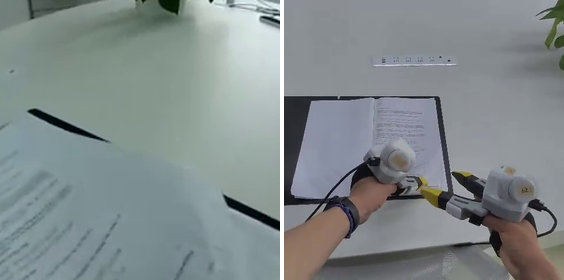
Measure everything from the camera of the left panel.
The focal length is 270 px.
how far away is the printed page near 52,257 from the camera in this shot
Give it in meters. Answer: 0.134 m.
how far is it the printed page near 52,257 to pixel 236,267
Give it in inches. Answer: 4.0 in.
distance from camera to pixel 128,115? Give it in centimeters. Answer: 26.6 cm.
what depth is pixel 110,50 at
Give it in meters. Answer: 0.455 m.
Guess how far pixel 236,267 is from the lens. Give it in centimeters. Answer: 11.8 cm.
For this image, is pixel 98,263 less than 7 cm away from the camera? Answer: No.
